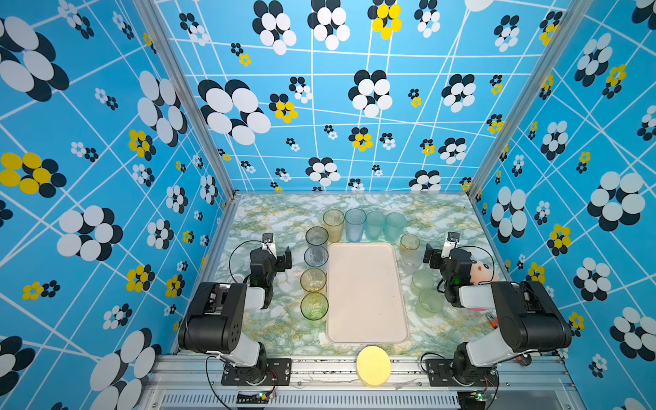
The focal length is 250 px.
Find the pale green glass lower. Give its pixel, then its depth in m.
(429, 302), 0.888 m
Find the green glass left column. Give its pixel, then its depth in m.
(314, 306), 0.844 m
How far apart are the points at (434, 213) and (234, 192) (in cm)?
96.9
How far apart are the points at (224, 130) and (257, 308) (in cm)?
72.3
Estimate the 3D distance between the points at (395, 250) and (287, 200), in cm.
56.0
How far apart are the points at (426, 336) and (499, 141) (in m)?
0.808
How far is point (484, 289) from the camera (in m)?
0.591
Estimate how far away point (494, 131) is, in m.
1.007
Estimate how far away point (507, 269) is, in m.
1.012
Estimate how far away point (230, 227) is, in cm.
111.4
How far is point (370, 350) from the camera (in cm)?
76.4
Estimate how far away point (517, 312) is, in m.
0.466
